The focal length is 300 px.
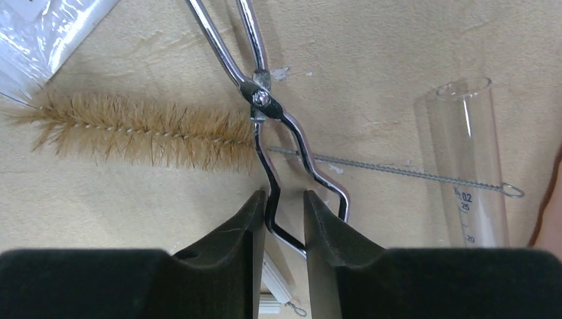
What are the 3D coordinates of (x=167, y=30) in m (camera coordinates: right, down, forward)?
(-0.043, -0.048, 0.114)

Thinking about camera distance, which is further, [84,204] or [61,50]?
[84,204]

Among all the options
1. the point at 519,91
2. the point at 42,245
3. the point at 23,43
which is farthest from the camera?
the point at 42,245

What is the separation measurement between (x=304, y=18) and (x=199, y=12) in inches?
1.54

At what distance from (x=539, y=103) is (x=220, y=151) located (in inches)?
5.99

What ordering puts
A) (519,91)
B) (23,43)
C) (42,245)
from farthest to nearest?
1. (42,245)
2. (519,91)
3. (23,43)

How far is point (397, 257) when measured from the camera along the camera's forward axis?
34 mm

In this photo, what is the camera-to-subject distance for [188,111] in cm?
12.9

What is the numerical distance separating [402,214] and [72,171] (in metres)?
0.167

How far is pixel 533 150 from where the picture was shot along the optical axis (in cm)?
15.3

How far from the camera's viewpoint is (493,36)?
0.124 meters

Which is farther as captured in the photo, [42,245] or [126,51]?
[42,245]

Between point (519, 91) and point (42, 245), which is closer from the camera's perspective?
point (519, 91)

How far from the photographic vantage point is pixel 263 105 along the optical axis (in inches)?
4.81

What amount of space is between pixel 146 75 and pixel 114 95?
1.6cm

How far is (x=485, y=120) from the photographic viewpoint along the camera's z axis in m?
0.143

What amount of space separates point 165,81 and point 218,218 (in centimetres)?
7.3

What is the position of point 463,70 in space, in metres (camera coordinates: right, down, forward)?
(0.080, -0.039, 0.130)

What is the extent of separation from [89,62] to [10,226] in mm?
97

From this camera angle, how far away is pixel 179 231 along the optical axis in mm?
160

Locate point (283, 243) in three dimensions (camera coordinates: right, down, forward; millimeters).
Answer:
(2, 47, 169)

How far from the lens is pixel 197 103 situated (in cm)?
12.8

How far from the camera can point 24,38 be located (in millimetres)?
110
